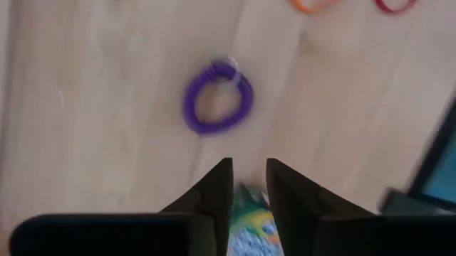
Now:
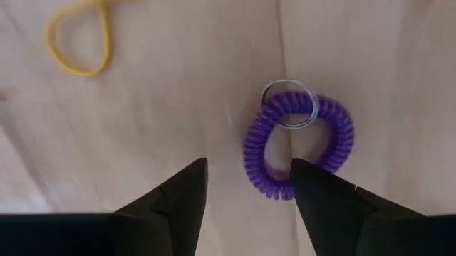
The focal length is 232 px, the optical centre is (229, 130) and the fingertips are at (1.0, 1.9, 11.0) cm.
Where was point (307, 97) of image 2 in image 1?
[235, 71]
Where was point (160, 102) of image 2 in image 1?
[146, 36]
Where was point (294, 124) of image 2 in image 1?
[222, 85]
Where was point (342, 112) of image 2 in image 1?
[251, 89]
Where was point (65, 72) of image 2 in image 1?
out of view
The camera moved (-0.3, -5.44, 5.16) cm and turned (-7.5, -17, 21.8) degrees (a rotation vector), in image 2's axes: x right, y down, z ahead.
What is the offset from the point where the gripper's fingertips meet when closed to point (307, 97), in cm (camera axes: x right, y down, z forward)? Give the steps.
In image 1: (235, 71)
Lens distortion: small
Corrected for the turn = (235, 71) rotated by (7.5, 17, -21.8) degrees = (276, 23)
Disparity in y = 23 - 97 = -74 px
Pixels from centre = 23 - 130 = -107 px
Depth = (focal length × move down - pixels from centre × move ahead) / disparity = (232 × (-5.44) - (-107) × 5.16) / (-74) = (-1262.08 - (-552.12)) / (-74) = -709.96 / (-74) = 9.6 cm
Right of the camera = (x - centre x) × depth / focal length = (307 - 229) × 9.6 / 232 = 3.2 cm
Down from the camera = (y - centre y) × depth / focal length = (97 - 130) × 9.6 / 232 = -1.4 cm
From the fingertips = (right, down, depth) - fingertips = (3.2, -1.4, 9.6) - (1.0, 1.9, 11.0) = (2.2, -3.3, -1.4) cm
Between the fingers? no
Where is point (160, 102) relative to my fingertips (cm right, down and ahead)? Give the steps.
In image 1: (146, 36)
Lens distortion: small
Corrected for the turn = (146, 36) rotated by (7.5, 17, -21.8) degrees = (181, 33)
Disparity in y = 33 - 102 = -69 px
Pixels from centre = 33 - 130 = -97 px
Depth = (focal length × move down - pixels from centre × move ahead) / disparity = (232 × (-5.44) - (-97) × 5.16) / (-69) = (-1262.08 - (-500.52)) / (-69) = -761.56 / (-69) = 11.0 cm
Right of the camera = (x - centre x) × depth / focal length = (160 - 229) × 11.0 / 232 = -3.3 cm
Down from the camera = (y - centre y) × depth / focal length = (102 - 130) × 11.0 / 232 = -1.3 cm
From the fingertips = (right, down, depth) - fingertips = (-3.3, -1.3, 11.0) - (1.0, 1.9, 11.0) = (-4.3, -3.2, 0.0) cm
Between the fingers? no
